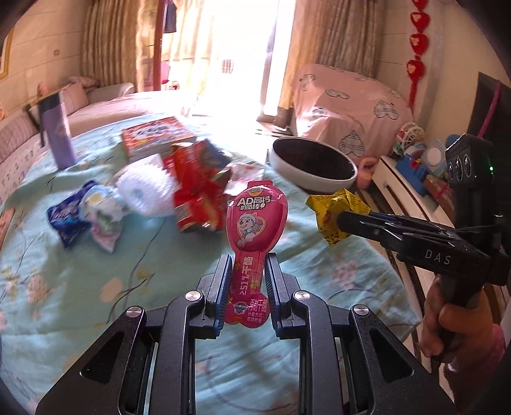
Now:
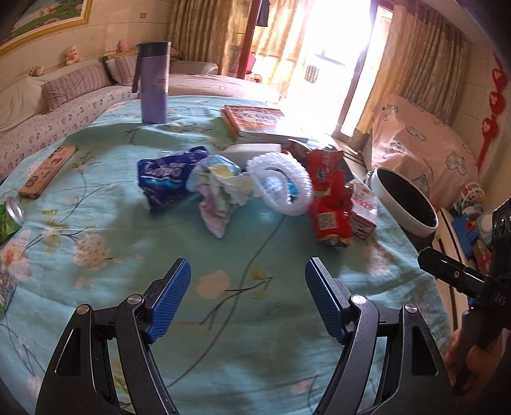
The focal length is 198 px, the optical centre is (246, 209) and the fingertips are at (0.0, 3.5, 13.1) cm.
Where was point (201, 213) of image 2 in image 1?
[94, 237]
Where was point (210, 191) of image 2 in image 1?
[91, 218]
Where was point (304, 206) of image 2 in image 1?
[166, 204]
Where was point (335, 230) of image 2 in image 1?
[191, 218]
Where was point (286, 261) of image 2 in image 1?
[166, 257]
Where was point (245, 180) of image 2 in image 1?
[115, 199]
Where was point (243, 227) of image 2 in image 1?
[131, 237]
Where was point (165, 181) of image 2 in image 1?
[67, 219]
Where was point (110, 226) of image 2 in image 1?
[44, 267]
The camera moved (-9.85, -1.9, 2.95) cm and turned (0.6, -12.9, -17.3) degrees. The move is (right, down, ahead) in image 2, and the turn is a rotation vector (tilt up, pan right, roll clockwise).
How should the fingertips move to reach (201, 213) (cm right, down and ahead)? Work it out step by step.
Same point in image 1: (94, 237)
Lens distortion: too large to triangulate
Depth by eye ≈ 19.9 cm
Right of the camera = (x - centre x) * depth / focal length = (201 - 246) * 19.9 / 198 = -4.5 cm
Down from the camera = (y - centre y) * depth / focal length = (213 - 209) * 19.9 / 198 = 0.4 cm
Offset = (right, down, depth) - fingertips = (-4.5, 0.4, 19.9) - (0.0, 3.5, 13.1) = (-4.5, -3.1, 6.8) cm
If I closed now, would that point be between the fingertips? no
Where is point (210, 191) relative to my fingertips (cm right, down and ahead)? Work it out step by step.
Same point in image 1: (91, 218)
Lens distortion: too large to triangulate
Depth by eye ≈ 19.2 cm
Right of the camera = (x - centre x) * depth / focal length = (210 - 246) * 19.2 / 198 = -3.5 cm
Down from the camera = (y - centre y) * depth / focal length = (191 - 209) * 19.2 / 198 = -1.7 cm
Offset = (right, down, depth) - fingertips = (-3.5, -1.7, 19.2) - (0.0, 3.5, 13.1) = (-3.5, -5.2, 6.1) cm
If I closed now, would that point be between the fingertips? no
